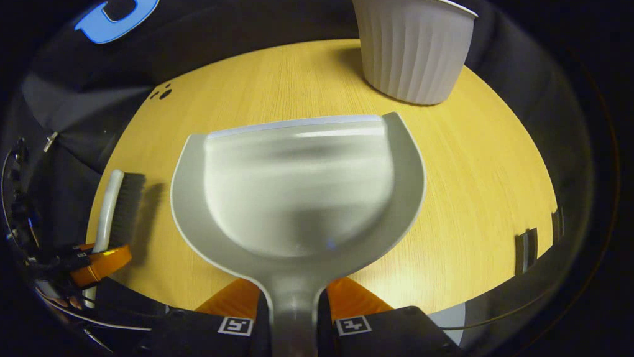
**How far does the camera sit from the dustpan at pixel 298,194? Not visible? Then just say 'absent'.**
15.7 cm

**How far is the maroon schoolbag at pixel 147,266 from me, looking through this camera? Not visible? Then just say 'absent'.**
absent

